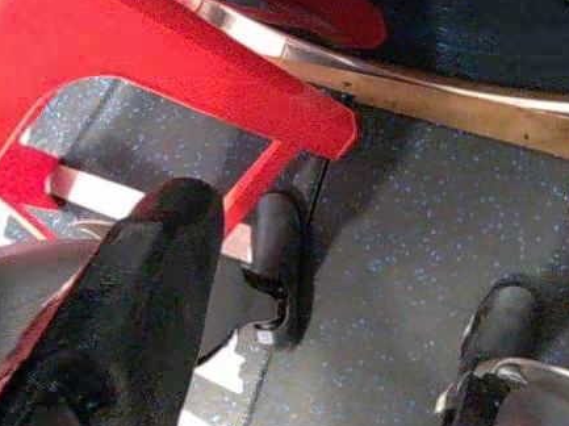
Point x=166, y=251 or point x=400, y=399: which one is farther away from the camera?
point x=400, y=399

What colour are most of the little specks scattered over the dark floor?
Mostly blue

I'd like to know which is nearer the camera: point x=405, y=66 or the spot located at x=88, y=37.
the spot located at x=88, y=37

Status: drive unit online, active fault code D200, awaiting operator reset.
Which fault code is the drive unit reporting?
The drive unit is reporting fault code D200.

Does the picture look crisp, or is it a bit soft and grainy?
A bit soft and grainy

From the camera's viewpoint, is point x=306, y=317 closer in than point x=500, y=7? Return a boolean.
false

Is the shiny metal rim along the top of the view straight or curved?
Curved

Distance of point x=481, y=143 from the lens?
0.63 meters

